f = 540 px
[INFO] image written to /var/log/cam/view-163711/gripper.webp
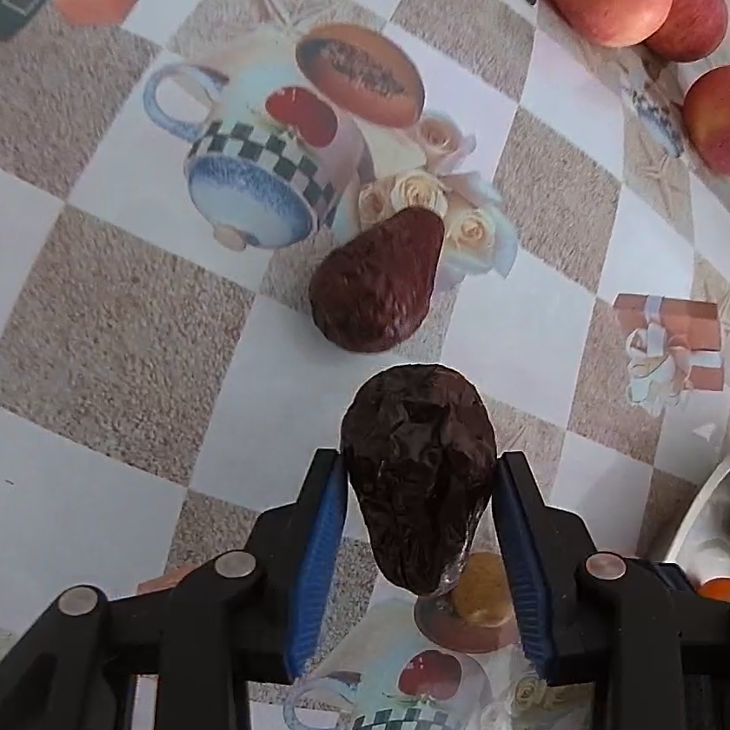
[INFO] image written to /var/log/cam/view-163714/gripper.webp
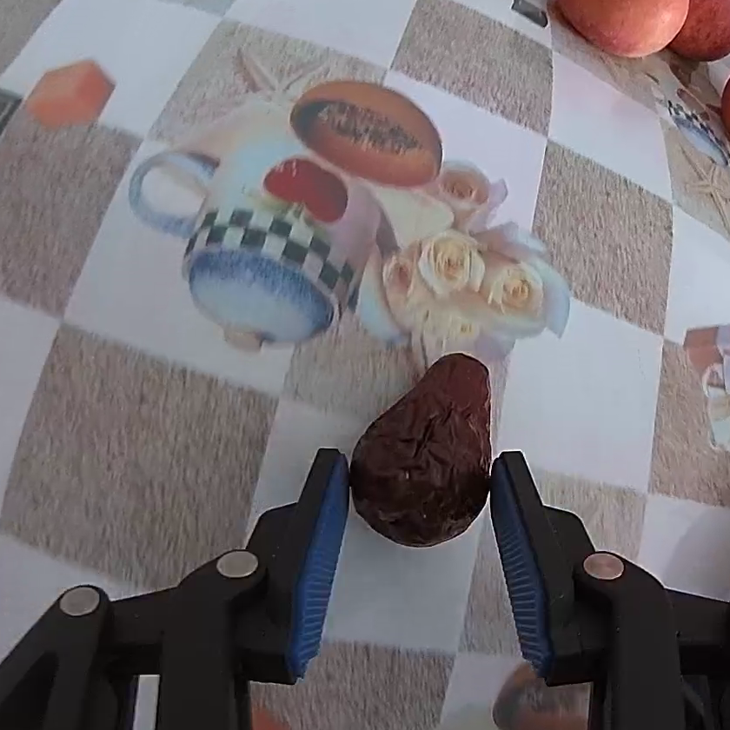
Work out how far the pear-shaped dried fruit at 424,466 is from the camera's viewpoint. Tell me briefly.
Close to 11.6 centimetres.
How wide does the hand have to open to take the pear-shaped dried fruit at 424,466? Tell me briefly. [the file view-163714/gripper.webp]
roughly 3.3 centimetres
